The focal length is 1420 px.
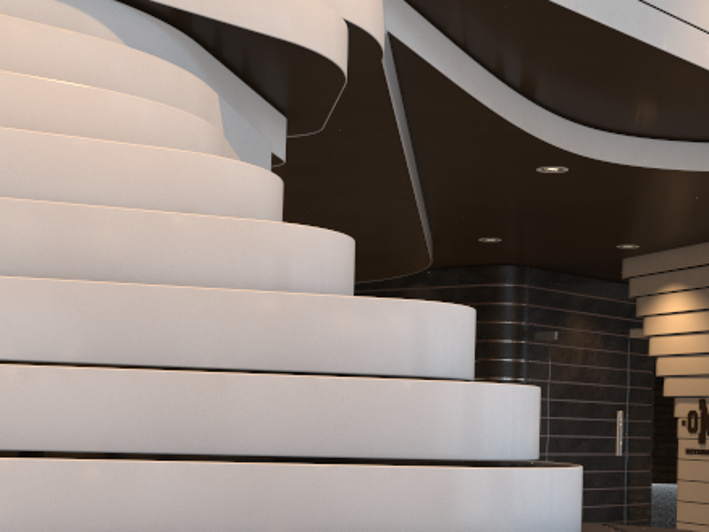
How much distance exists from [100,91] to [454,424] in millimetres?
1275

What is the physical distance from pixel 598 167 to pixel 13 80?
560cm

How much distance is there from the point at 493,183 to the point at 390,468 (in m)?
6.51

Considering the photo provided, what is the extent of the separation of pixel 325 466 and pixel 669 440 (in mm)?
10365

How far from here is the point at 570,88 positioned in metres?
7.40

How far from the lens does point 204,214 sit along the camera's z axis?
3444 mm

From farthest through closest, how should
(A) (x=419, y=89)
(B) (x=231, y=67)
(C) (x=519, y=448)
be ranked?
(A) (x=419, y=89)
(B) (x=231, y=67)
(C) (x=519, y=448)

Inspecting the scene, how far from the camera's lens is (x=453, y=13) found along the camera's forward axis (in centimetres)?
613

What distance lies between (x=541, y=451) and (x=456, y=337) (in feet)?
35.0

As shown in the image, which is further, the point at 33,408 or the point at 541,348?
the point at 541,348

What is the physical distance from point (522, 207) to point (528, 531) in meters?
7.37

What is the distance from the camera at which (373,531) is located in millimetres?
2831

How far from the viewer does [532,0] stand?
5.92 meters

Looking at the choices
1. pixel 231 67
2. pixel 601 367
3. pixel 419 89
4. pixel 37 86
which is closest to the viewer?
pixel 37 86

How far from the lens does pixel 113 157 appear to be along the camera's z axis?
3329mm

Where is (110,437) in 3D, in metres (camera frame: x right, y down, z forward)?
(-0.49, 0.34, 2.84)

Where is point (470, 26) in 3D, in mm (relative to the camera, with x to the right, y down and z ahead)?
(505, -1033, 6322)

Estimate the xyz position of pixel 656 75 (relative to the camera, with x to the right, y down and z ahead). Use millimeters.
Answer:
(1473, -922, 7087)

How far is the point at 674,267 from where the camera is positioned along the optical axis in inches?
483

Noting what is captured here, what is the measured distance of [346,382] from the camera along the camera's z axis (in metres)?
2.99

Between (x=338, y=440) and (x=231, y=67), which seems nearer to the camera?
(x=338, y=440)

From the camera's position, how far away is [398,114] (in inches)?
259

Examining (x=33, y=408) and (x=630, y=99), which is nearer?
(x=33, y=408)
